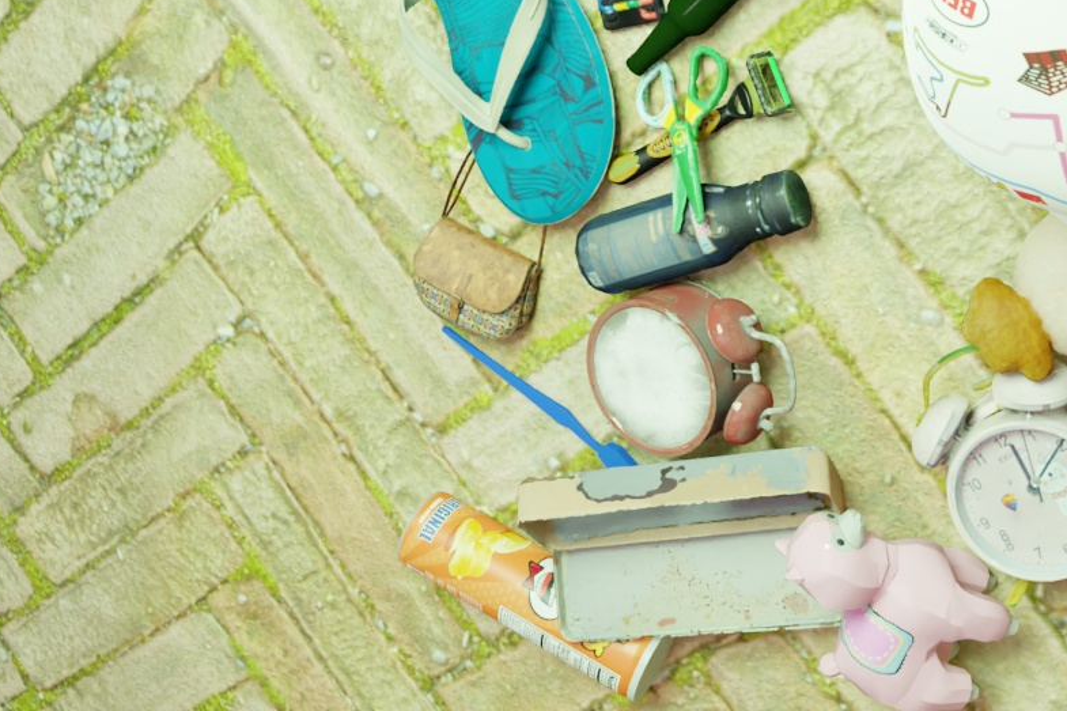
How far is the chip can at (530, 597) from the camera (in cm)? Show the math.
Edge pixels: (414, 518), (659, 671)
True span parallel to the image plane: about 21.7 cm
Span in pixels = sqrt((659 - 414)^2 + (671 - 518)^2) = 289 px
Focal length: about 1250 px
Distance = focal length * true span / span in pixels = 1250 * 21.7 / 289 = 93.9 cm
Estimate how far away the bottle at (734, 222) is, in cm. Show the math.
Edge pixels: (577, 262), (809, 194)
True span parallel to the image plane: about 15.9 cm
Span in pixels = sqrt((809 - 577)^2 + (262 - 194)^2) = 242 px
Distance = focal length * true span / span in pixels = 1250 * 15.9 / 242 = 82.1 cm
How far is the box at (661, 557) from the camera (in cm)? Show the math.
Edge pixels: (522, 528), (846, 506)
True span parallel to the image plane: about 21.8 cm
Span in pixels = sqrt((846 - 522)^2 + (528 - 506)^2) = 325 px
Distance = focal length * true span / span in pixels = 1250 * 21.8 / 325 = 83.8 cm
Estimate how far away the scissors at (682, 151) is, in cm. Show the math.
Edge pixels: (704, 45), (675, 233)
True span parallel to the image plane: about 12.3 cm
Span in pixels = sqrt((704 - 675)^2 + (233 - 45)^2) = 190 px
Distance = focal length * true span / span in pixels = 1250 * 12.3 / 190 = 80.9 cm
